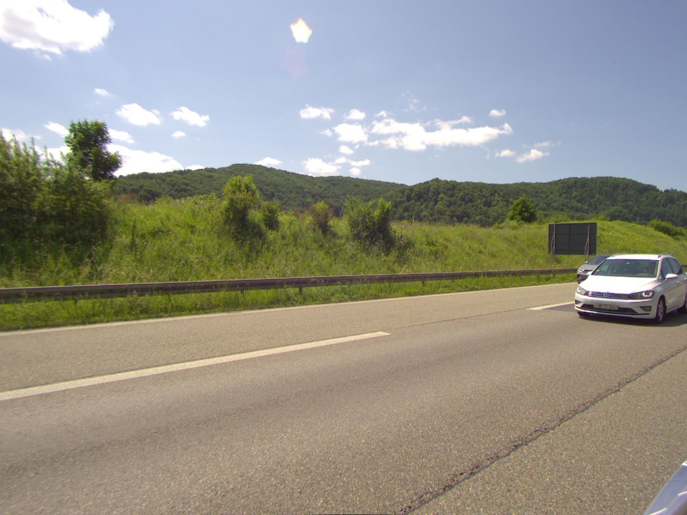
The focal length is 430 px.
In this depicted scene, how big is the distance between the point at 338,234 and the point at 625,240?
141ft

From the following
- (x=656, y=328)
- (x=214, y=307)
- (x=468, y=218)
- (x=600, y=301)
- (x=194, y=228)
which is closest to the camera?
(x=656, y=328)

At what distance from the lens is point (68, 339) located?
7.55 meters

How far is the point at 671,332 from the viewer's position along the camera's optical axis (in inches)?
321

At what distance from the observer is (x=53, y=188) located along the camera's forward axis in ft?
45.7

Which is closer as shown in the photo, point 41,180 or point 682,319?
point 682,319

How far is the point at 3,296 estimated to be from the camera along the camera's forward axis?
8.84 meters

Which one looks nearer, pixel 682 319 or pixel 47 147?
pixel 682 319

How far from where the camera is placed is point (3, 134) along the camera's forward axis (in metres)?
13.4

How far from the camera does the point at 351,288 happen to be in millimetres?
14333

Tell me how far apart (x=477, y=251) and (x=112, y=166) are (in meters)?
22.1

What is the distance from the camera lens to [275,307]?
11874mm

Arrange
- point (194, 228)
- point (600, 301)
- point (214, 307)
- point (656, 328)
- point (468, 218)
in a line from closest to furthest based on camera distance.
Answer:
point (656, 328), point (600, 301), point (214, 307), point (194, 228), point (468, 218)

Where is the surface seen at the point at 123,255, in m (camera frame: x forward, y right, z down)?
(13.92, -7.07, -0.05)

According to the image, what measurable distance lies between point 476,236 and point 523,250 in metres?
4.49

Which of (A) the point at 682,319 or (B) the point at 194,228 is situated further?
(B) the point at 194,228

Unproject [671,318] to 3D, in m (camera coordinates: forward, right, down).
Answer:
(9.88, 7.73, 1.39)

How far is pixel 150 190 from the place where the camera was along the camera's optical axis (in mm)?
17875

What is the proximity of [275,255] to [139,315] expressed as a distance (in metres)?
8.01

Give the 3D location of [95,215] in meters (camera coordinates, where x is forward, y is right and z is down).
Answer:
(15.36, -8.80, -1.43)

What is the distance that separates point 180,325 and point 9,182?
8.30 m

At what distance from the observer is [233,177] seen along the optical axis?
18.8m

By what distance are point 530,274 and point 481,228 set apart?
31.3 feet
